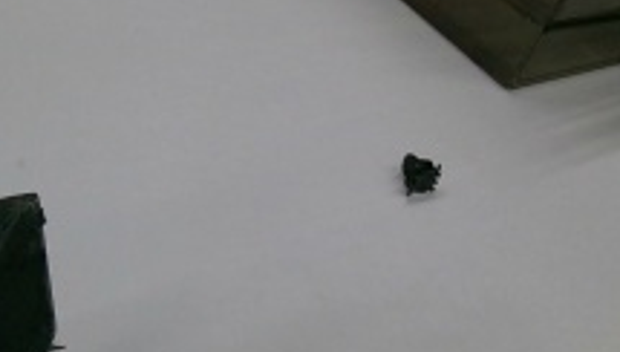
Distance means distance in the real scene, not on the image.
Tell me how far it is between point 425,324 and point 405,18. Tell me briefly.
19.4 cm or so.
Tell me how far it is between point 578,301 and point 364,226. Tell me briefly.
7.8 cm or so.
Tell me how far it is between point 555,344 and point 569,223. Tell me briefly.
6.3 cm or so.
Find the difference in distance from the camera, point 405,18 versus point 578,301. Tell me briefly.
Something like 12.2 cm.
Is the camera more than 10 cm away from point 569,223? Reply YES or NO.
YES.
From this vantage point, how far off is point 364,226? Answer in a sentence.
It's 21.5 cm away.
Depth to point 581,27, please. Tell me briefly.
About 30.1 cm.
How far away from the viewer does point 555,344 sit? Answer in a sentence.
That's 19.7 cm.
